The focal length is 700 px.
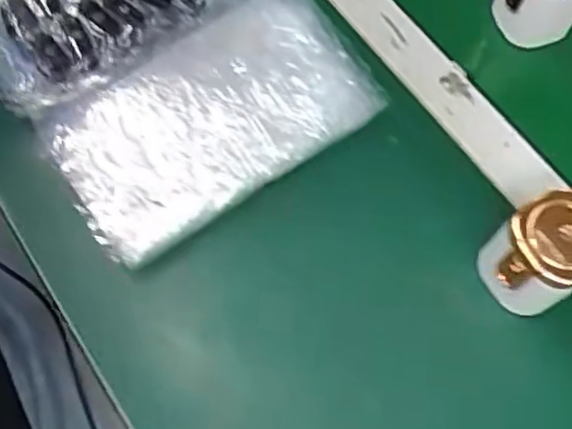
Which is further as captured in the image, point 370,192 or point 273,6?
point 273,6

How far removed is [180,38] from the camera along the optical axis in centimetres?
52.1

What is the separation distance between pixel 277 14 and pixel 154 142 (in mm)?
137

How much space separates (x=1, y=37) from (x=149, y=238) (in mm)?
211

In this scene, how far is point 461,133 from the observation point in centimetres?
54.2

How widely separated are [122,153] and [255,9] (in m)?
0.15

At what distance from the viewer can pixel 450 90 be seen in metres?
0.53

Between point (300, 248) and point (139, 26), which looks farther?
point (139, 26)

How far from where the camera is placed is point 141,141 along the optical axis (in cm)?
48.0

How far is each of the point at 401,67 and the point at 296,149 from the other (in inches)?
4.95

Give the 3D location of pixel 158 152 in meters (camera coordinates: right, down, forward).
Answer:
(-0.088, -0.043, 0.479)

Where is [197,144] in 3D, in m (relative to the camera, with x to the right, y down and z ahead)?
(-0.061, -0.048, 0.480)

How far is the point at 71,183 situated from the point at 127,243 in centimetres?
5.8

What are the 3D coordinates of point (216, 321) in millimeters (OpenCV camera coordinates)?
(-49, 75, 493)

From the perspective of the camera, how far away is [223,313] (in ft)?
1.61

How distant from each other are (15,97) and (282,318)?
0.827 ft

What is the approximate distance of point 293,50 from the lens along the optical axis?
0.51 m

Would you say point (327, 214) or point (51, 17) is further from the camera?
point (51, 17)

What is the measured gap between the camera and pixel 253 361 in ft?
1.61

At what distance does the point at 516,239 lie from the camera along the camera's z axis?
41.3 cm

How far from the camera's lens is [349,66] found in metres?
0.52
